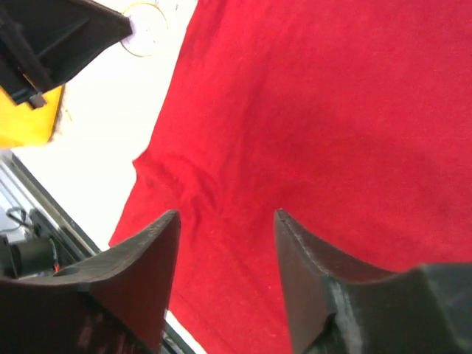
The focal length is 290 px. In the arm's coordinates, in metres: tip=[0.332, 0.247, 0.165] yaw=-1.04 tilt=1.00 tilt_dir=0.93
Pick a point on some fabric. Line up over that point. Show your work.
Fabric: at (321, 110)
Spot straight below the gripper: (311, 201)
Gap right in the picture ≈ 0.012 m
Gap up in the picture ≈ 0.083 m
Picture right, in the arm's axes = (cos(yaw), sin(yaw)) = (cos(-1.04), sin(-1.04)) = (0.506, -0.862)
Picture up, in the arm's axes = (-sin(yaw), cos(yaw)) = (0.862, 0.506)
Move = gap right × picture right + gap up × picture up = 0.012 × (0.506, -0.862) + 0.083 × (0.862, 0.506) = (0.078, 0.032) m
New position = tip + move = (0.332, 0.247) + (0.078, 0.032) = (0.410, 0.279) m
Length of the move = √(0.078² + 0.032²) = 0.084 m
Already lined up (within 0.02 m)? 0.084 ≥ 0.02, so no
